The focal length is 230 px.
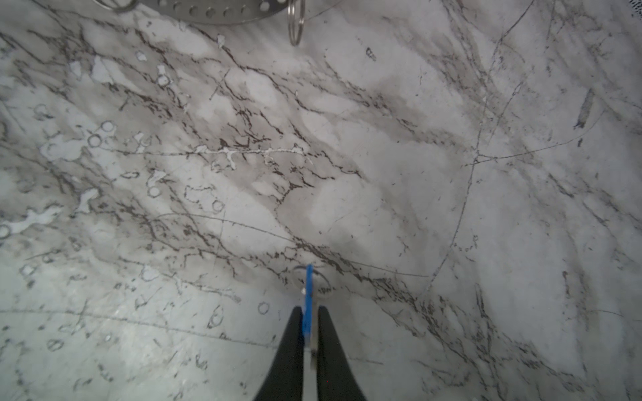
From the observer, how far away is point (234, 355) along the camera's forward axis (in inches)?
4.30

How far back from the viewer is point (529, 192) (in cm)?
16.9

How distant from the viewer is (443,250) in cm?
14.5

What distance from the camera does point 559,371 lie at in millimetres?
161

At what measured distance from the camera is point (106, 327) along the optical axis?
0.098 m

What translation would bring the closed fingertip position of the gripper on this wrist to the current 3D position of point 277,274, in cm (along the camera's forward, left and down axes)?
(2.3, 1.7, -1.0)

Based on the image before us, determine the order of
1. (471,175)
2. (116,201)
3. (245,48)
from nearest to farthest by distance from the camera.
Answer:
(116,201), (245,48), (471,175)

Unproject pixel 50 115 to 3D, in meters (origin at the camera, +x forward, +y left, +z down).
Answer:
(0.099, 0.116, -0.032)

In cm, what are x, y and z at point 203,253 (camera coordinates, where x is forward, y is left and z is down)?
(11.0, 5.3, 2.8)

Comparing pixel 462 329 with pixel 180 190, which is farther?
pixel 462 329

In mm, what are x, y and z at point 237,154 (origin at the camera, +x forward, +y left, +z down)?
(118, 39, -19)

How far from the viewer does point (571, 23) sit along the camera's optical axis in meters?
0.200

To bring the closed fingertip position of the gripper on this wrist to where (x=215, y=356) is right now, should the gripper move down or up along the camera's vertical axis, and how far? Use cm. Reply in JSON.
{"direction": "down", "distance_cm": 2.3}

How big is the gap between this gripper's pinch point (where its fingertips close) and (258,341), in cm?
3.7

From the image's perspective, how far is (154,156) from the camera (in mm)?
108

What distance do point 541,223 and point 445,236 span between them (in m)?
0.089

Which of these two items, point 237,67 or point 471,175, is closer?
point 237,67

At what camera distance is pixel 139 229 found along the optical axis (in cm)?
10.4

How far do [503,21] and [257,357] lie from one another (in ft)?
0.919

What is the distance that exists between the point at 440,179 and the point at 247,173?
4.85 inches

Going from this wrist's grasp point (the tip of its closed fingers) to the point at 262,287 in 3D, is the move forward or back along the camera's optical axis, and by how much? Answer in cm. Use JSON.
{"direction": "forward", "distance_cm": 2.1}

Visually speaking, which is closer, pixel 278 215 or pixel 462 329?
pixel 278 215

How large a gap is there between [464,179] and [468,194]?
1.0 cm

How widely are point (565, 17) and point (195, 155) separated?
0.323m

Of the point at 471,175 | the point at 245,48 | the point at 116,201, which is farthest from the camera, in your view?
the point at 471,175

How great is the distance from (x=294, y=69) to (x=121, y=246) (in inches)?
4.77

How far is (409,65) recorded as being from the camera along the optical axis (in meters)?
0.151
